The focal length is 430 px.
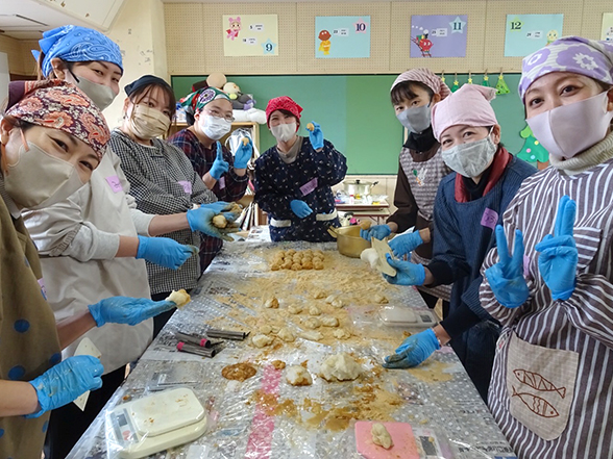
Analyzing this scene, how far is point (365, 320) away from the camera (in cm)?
164

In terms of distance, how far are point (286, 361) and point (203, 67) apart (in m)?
4.85

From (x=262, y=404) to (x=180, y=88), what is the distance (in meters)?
5.04

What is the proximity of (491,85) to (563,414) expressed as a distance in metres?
4.96

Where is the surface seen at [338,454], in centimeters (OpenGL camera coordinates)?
(7, -50, -95)

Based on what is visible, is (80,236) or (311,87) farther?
(311,87)

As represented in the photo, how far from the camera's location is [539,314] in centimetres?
111

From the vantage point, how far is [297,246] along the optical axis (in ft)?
8.82

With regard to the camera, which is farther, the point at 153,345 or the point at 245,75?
the point at 245,75

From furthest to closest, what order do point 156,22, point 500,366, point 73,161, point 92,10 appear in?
point 156,22 > point 92,10 > point 500,366 > point 73,161

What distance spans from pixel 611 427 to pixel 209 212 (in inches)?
62.3

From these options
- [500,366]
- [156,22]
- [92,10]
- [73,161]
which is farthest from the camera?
[156,22]

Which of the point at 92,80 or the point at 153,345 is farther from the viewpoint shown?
the point at 92,80

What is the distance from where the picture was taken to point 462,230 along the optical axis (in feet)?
5.66

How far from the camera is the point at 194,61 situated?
5.33 m

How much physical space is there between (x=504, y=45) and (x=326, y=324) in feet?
16.3

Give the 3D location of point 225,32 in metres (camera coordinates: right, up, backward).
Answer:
(-0.99, 2.42, -5.24)

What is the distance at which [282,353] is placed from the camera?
139 centimetres

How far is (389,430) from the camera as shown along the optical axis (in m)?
1.01

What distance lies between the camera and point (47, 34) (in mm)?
1688

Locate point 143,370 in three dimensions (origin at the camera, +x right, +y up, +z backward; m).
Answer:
(-0.49, -0.42, -1.28)

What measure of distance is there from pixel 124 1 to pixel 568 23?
5.12m

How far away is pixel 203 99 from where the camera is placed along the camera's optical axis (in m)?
2.77
